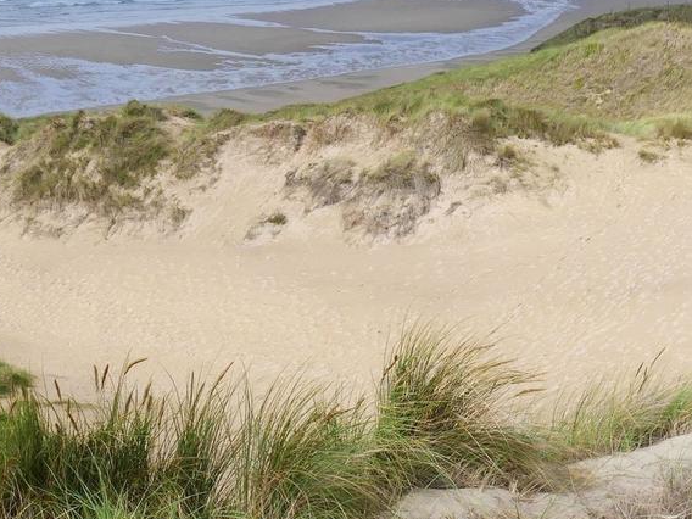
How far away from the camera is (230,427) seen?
549 centimetres

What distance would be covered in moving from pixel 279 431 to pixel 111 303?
1175cm

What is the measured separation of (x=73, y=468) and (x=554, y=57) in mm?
24434

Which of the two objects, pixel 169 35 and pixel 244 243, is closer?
pixel 244 243

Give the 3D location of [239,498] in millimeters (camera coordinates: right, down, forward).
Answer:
(-328, 697, 4920)

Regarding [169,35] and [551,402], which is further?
[169,35]

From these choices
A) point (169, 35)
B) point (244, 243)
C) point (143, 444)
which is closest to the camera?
point (143, 444)

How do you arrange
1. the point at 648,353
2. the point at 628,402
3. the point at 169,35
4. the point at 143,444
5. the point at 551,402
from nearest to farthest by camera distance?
1. the point at 143,444
2. the point at 628,402
3. the point at 551,402
4. the point at 648,353
5. the point at 169,35

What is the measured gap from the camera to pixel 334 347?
15038 millimetres

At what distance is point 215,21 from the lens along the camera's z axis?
41512mm

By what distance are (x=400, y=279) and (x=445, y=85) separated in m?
12.1

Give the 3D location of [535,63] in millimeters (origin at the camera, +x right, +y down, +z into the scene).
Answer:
(3107, -3340, 28614)

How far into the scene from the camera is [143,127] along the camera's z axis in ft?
64.6

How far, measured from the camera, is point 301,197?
18192mm

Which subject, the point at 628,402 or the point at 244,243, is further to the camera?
the point at 244,243

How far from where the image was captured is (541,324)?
1530 cm

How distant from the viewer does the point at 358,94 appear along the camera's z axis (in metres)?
31.7

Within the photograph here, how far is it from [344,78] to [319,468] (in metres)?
29.8

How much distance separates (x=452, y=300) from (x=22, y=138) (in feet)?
21.5

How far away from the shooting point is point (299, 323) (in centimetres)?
1571

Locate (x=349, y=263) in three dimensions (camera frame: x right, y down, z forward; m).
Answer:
(-0.02, 0.03, 17.27)

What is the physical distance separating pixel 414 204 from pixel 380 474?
1286 cm

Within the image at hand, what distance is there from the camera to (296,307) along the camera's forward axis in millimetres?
16094
